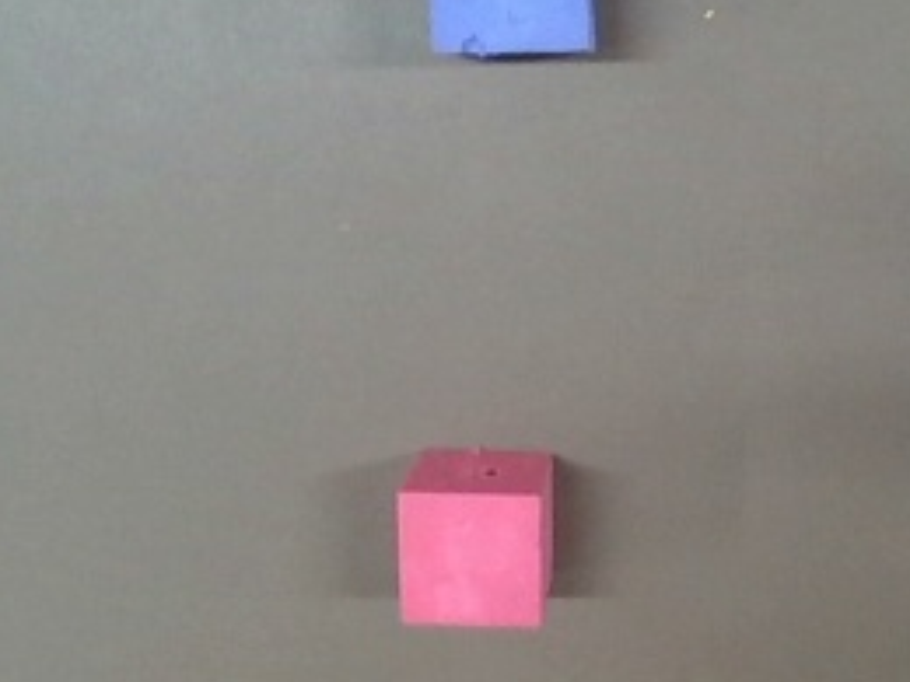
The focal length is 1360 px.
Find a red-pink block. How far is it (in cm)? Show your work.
Position in the image: (470, 501)
Endpoints: (473, 622), (478, 447)
Size in pixels = sqrt((478 - 473)^2 + (622 - 447)^2) = 175 px
Physical size: about 7.8 cm
Depth = focal length * physical size / size in pixels = 1360 * 7.8 / 175 = 60.6 cm
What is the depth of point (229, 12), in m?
0.579
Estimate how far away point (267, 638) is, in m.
0.637
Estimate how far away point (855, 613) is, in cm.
63.2
